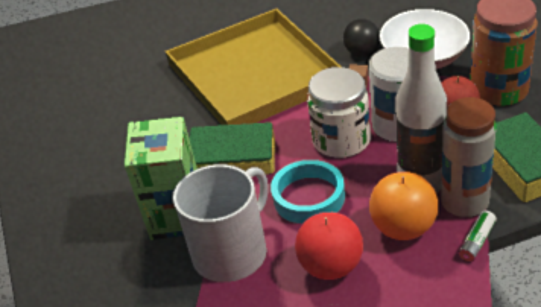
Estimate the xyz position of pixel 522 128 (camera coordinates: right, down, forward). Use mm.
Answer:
(329, -35, 1072)

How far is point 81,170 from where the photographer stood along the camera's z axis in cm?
117.5

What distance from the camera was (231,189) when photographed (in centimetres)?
101.2

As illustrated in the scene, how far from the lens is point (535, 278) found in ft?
6.207

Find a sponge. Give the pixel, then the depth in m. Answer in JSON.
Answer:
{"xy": [234, 146], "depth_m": 1.127}

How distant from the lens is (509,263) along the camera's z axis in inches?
76.22

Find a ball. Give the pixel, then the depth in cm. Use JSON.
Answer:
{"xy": [362, 37], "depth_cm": 125.5}

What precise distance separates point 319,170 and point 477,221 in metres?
0.222

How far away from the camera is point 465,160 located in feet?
3.127

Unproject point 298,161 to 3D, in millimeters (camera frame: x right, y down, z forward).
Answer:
(37, 11, 1100)

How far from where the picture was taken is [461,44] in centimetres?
125.3

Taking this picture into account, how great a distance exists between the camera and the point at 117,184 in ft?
3.761

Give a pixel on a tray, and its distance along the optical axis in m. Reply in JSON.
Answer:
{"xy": [249, 67], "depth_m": 1.299}

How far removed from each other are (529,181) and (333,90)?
0.275 metres

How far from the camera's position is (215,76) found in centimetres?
129.1

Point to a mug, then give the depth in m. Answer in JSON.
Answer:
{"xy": [230, 236], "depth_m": 0.946}
